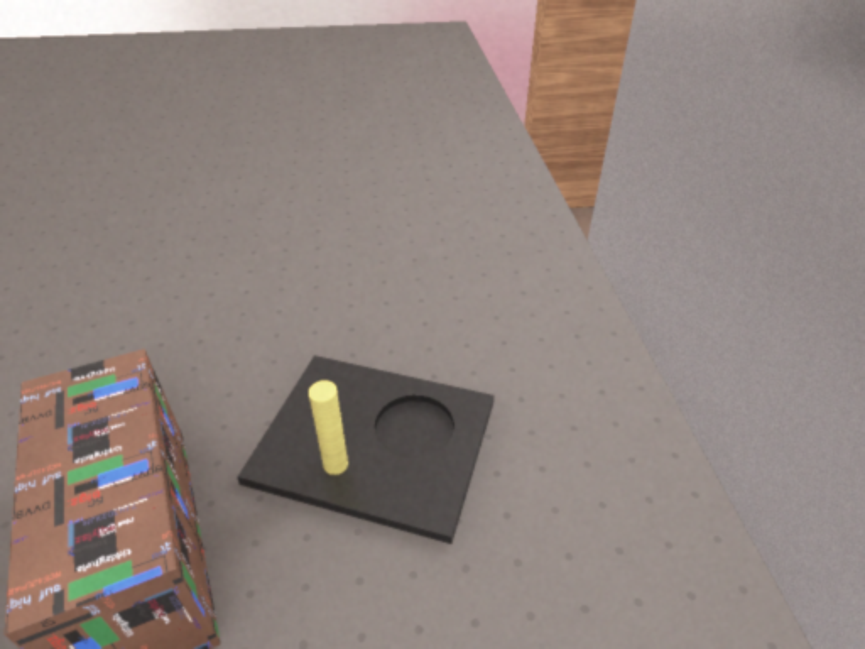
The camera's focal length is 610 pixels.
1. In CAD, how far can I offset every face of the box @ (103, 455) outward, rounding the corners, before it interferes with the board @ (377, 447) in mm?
26 millimeters
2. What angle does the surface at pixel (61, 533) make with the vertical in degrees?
90 deg
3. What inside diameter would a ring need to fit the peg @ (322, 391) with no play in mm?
14 millimeters
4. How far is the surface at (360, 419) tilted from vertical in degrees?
90 deg
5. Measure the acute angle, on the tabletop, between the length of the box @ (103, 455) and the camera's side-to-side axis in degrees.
66 deg
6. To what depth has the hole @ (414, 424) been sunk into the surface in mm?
6 millimeters
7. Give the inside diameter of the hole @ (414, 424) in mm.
50 millimeters
